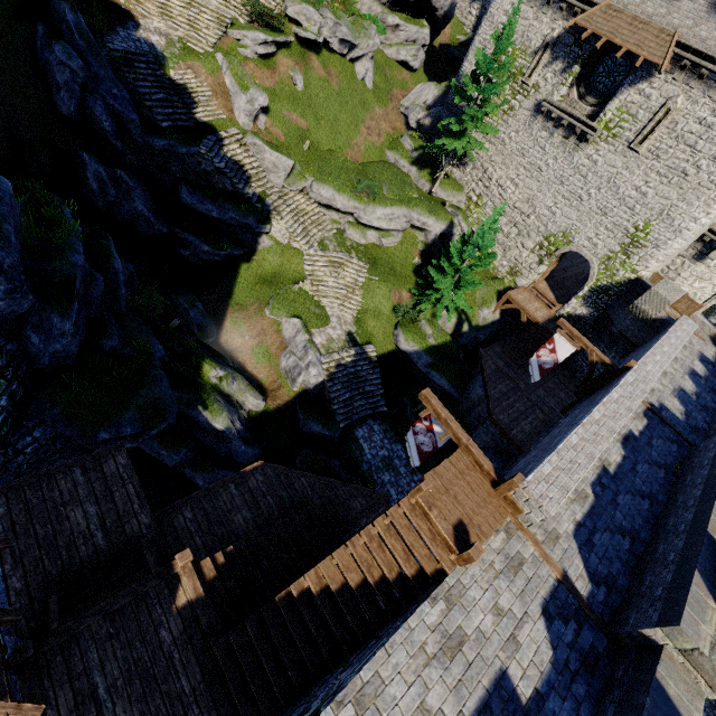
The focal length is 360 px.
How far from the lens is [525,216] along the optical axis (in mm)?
26078

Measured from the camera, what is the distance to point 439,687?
652 centimetres

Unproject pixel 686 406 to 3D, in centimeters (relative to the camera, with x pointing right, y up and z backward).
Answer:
(1489, -221, -1623)

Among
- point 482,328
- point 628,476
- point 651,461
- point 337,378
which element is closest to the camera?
point 628,476

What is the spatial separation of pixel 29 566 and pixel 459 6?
54.1 m

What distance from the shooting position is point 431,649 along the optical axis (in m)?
6.85

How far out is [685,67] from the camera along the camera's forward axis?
18.3 m

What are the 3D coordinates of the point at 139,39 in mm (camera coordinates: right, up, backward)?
(-11608, 16892, -19000)

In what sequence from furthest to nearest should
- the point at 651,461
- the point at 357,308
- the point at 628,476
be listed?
the point at 357,308 → the point at 651,461 → the point at 628,476

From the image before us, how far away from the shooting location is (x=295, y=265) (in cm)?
2283

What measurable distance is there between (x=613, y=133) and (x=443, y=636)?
27.1 metres

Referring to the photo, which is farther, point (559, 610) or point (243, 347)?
point (243, 347)

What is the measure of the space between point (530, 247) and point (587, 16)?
41.7 ft

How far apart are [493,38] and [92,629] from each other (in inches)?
1231

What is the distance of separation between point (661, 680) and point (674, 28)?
89.7 feet

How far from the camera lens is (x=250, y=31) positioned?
21.7 metres

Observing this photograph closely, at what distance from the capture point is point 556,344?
1664cm

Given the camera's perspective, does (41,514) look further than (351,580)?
Yes

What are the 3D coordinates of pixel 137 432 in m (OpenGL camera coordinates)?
(-7.78, -2.62, -12.60)

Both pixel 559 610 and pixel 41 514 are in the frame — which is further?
pixel 41 514

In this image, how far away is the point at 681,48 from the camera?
18125 millimetres

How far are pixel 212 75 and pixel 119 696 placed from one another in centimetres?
2696

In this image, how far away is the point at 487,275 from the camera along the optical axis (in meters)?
27.9
